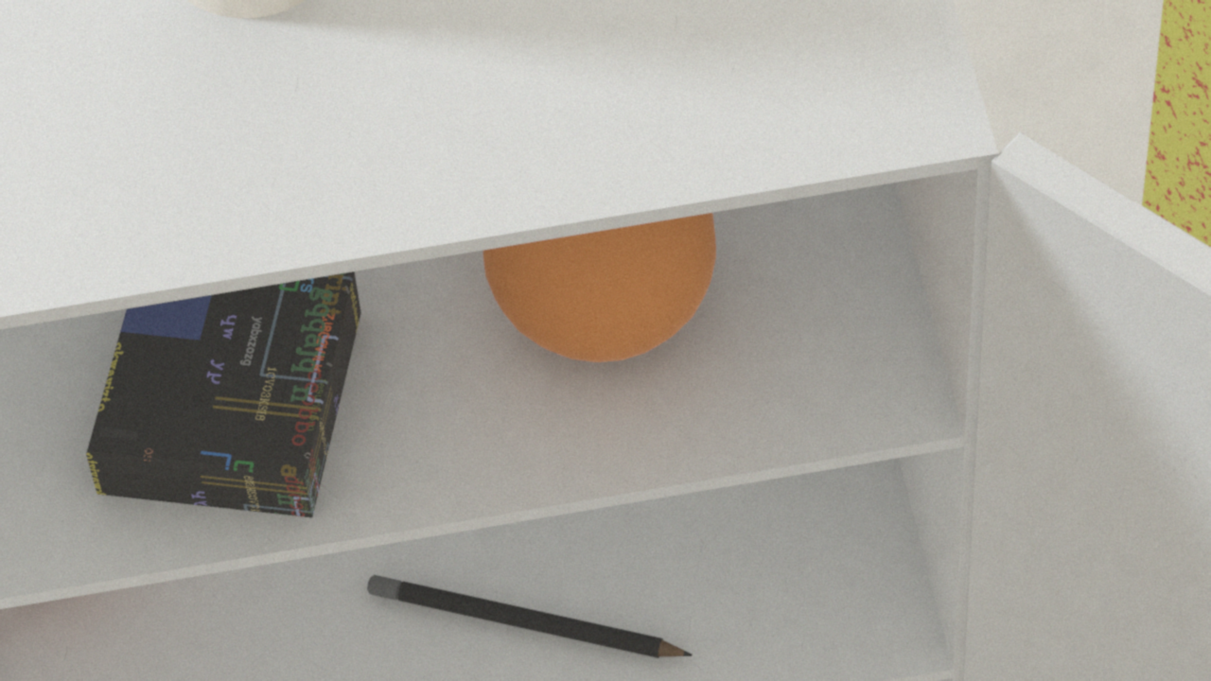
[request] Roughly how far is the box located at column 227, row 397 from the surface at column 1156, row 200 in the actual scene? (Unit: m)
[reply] Roughly 1.00 m in a straight line.
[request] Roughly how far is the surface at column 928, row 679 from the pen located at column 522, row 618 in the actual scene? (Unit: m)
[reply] Roughly 0.14 m in a straight line.
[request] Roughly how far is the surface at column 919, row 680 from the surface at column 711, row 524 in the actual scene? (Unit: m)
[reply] Roughly 0.10 m in a straight line.
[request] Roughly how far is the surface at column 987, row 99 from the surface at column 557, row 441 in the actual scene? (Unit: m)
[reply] Roughly 1.59 m in a straight line.
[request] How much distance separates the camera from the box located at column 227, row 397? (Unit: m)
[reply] Its depth is about 1.27 m.
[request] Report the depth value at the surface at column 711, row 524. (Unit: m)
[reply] Approximately 1.44 m.
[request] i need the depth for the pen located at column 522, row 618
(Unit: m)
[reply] 1.41 m.
